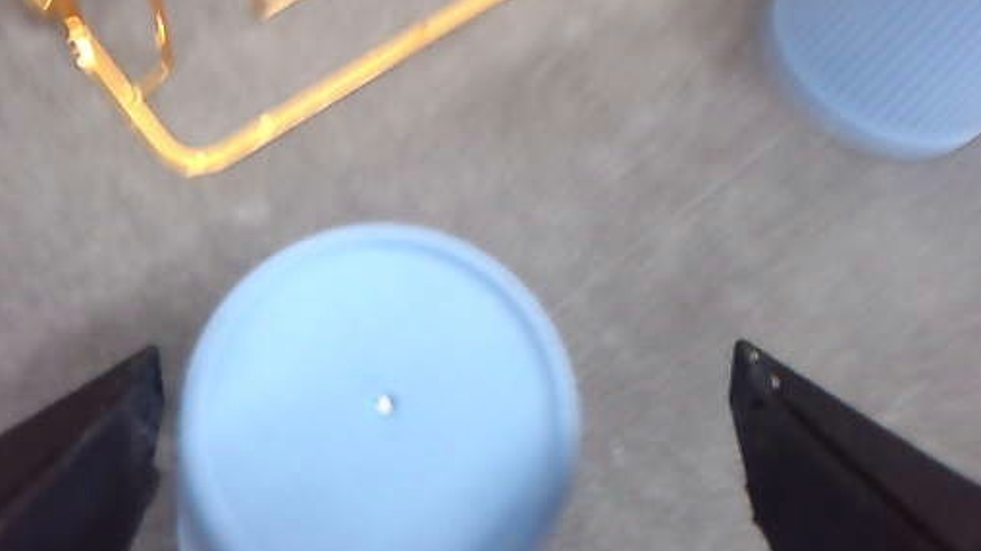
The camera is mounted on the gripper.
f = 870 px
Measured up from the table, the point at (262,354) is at 0.108m.
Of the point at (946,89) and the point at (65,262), the point at (65,262) is lower.
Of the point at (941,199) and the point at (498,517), the point at (941,199) is lower.
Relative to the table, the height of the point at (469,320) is 0.108m.
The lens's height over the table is 0.236m.
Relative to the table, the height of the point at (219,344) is 0.109m.
